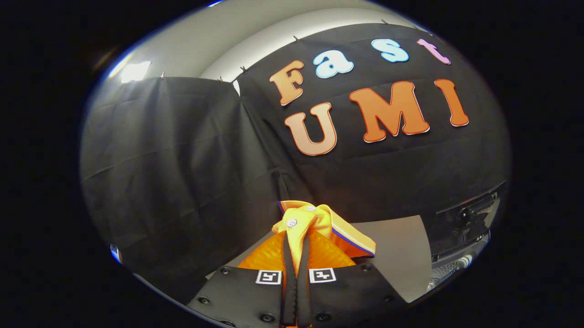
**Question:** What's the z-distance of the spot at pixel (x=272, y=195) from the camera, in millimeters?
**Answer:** 1108 mm.

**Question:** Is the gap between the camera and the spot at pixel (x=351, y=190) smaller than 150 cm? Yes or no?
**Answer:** Yes.

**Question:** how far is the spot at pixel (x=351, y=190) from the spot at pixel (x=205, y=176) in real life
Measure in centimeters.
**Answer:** 91.7 cm.

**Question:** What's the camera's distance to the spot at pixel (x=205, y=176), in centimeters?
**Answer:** 78.2 cm.

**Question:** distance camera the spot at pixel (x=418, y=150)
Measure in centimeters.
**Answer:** 58.1 cm.

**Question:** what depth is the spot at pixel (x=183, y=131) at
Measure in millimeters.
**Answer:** 708 mm.

